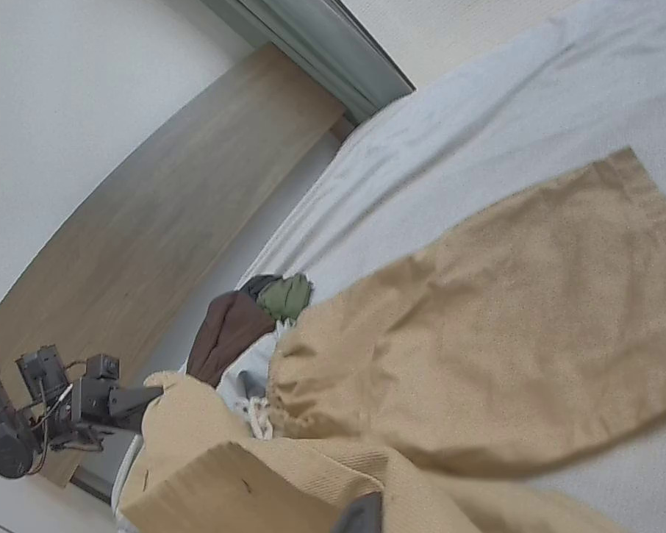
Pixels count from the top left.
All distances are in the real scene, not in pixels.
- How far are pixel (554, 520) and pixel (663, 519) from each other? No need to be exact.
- Pixel (663, 519) lies at a distance from pixel (554, 520) of about 5 centimetres.
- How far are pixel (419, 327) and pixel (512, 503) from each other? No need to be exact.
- Pixel (512, 503) lies at a distance from pixel (419, 327) of about 19 centimetres.
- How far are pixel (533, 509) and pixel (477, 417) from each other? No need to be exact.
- Pixel (477, 417) lies at a distance from pixel (533, 509) of about 9 centimetres.
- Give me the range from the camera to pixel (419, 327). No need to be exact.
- Measured from the camera, pixel (419, 327) is 33 centimetres away.
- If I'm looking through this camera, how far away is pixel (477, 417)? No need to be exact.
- From the lens, pixel (477, 417) is about 22 centimetres away.
